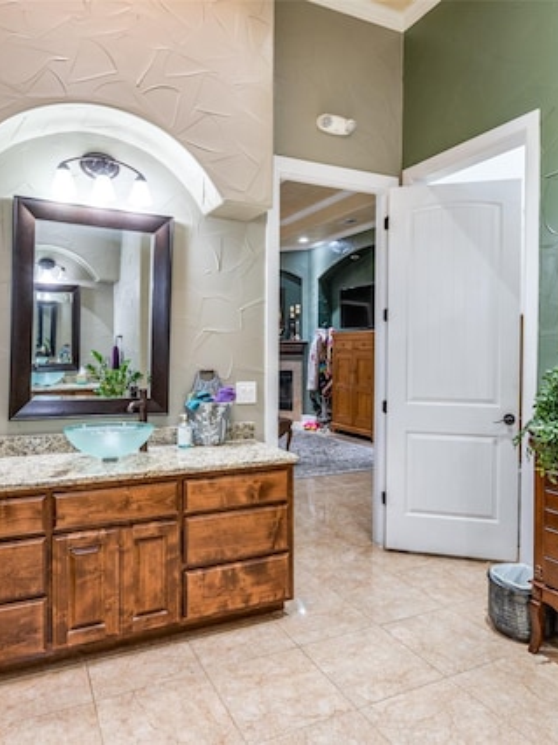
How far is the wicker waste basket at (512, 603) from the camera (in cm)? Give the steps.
Endpoints: (510, 562), (510, 639)
Physical span ≈ 36.5 cm
Span in pixels = 639 − 562 = 77 px
Focal length ≈ 520 px
Depth = focal length × physical span ÷ span in pixels = 520 × 36.5 ÷ 77 = 246.5 cm
